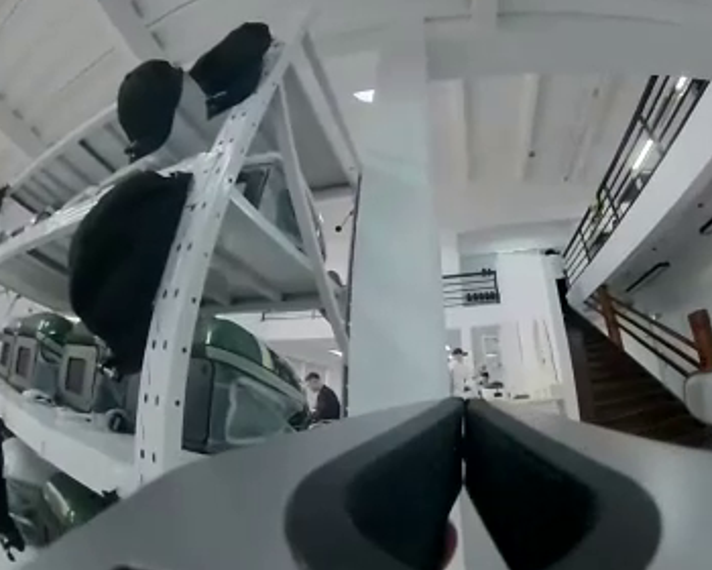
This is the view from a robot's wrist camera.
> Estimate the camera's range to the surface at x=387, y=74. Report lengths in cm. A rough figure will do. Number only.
109
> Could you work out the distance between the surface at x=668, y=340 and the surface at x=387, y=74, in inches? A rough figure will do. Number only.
162
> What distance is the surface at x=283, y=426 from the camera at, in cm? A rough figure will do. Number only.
64
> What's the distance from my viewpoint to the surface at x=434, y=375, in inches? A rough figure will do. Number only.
25
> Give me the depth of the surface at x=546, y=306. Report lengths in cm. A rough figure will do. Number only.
238
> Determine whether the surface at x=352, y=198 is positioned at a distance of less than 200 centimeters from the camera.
yep
